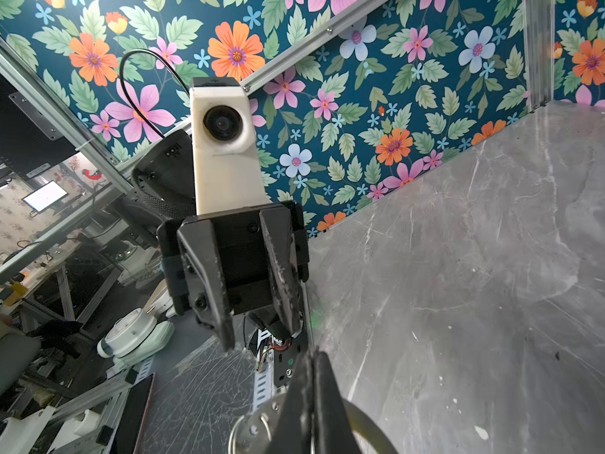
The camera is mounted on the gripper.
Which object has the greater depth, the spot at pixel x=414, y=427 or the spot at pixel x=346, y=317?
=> the spot at pixel x=346, y=317
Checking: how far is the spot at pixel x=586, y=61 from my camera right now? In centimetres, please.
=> That's 50.4 centimeters.
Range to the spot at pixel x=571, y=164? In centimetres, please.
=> The spot at pixel x=571, y=164 sits about 44.8 centimeters away.
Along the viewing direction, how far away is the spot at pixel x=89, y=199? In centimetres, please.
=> About 72.3 centimeters from the camera.
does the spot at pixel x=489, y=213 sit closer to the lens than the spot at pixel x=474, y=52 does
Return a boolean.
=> true
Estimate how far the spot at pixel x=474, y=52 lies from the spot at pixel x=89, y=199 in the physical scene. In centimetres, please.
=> It comes to 105.8 centimeters.
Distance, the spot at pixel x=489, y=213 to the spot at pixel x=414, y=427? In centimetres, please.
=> 36.7 centimeters
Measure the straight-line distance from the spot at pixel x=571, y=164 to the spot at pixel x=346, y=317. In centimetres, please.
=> They're about 49.3 centimeters apart.
